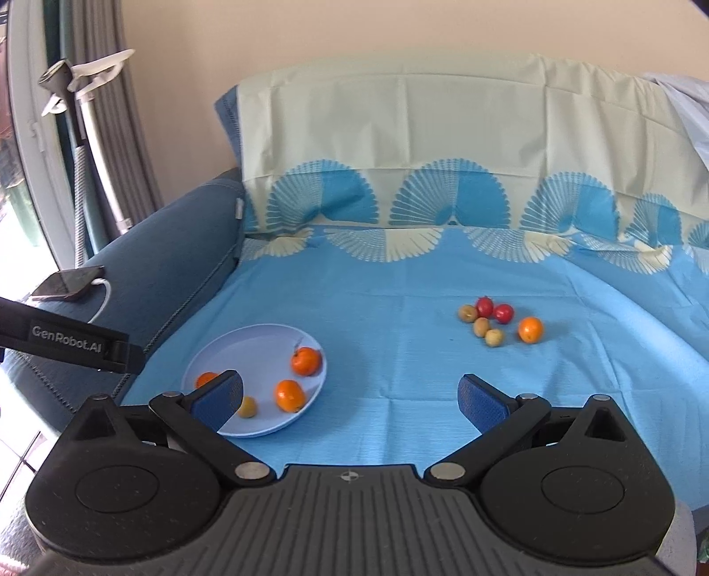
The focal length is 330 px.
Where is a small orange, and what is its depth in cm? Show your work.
Location: (289, 397)
Opposite edges: (277, 384), (301, 408)
Size in pixels = sqrt((301 - 277)**2 + (408 - 384)**2) = 34 px
Actual size ~ 4.0 cm
Depth = focal length * actual size / size in pixels = 330 * 4.0 / 34 = 38.8 cm
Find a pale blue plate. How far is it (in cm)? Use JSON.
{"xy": [259, 351], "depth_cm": 46.6}
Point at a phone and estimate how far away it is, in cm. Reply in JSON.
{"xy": [65, 285], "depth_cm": 36.9}
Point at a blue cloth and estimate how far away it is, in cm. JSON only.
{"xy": [380, 297], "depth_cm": 56.4}
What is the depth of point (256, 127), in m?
0.692
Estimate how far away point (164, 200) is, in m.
1.050
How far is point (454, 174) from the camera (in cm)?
66.4
